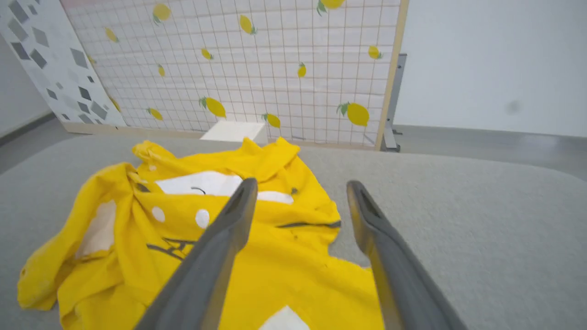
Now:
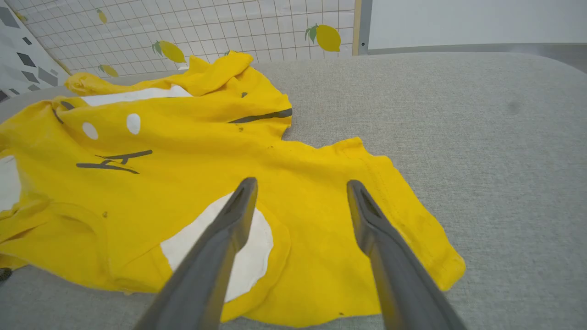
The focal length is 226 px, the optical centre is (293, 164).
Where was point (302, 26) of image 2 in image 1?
[336, 102]
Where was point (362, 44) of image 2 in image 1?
[388, 120]
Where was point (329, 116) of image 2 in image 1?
hidden
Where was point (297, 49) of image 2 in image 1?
[328, 119]
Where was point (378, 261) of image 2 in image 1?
on the gripper
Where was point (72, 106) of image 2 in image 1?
[148, 190]
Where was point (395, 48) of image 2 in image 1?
[418, 127]
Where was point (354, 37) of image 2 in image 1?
[382, 116]
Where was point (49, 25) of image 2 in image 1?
[113, 69]
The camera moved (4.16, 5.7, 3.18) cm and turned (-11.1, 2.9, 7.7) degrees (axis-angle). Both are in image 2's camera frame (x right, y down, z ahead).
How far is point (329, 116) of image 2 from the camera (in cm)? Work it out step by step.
In image 1: hidden, so can't triangulate
Depth by eye ≈ 22.7 cm
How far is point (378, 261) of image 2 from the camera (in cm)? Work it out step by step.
In image 1: it moves with the camera, so can't triangulate
Depth by eye ≈ 6.8 cm
